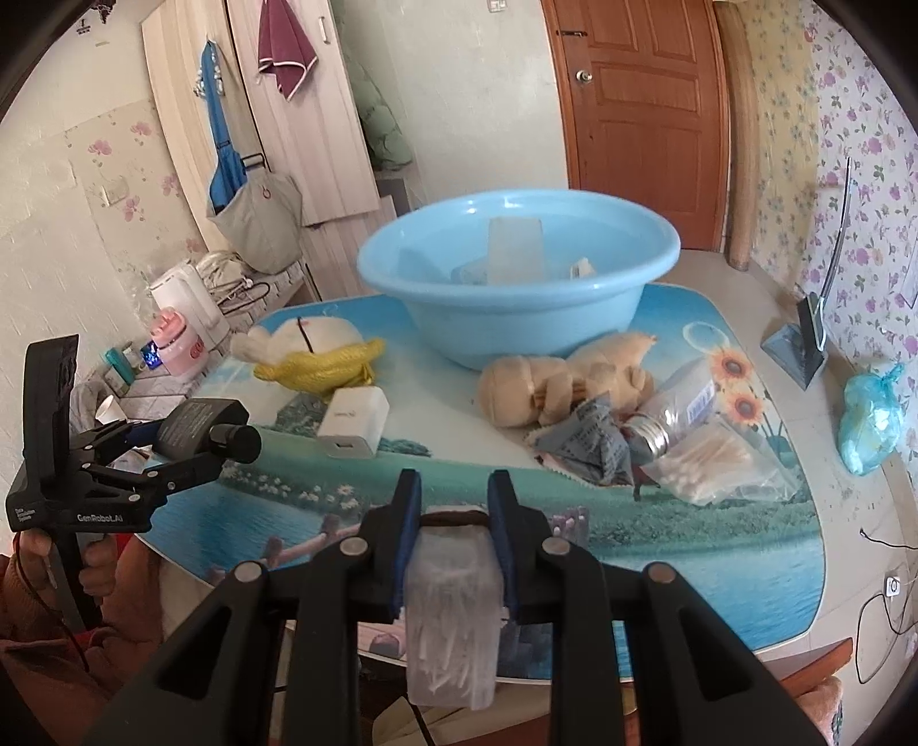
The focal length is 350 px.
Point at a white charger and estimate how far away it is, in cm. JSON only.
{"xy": [353, 422], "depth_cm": 22.0}
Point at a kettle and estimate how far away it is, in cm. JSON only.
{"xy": [184, 304], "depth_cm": 58.4}
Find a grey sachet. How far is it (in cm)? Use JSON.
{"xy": [591, 448], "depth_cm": 17.0}
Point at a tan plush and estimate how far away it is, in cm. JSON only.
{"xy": [563, 379], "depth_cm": 19.1}
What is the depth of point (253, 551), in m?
0.185
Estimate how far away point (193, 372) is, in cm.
60.6
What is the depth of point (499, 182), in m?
1.445
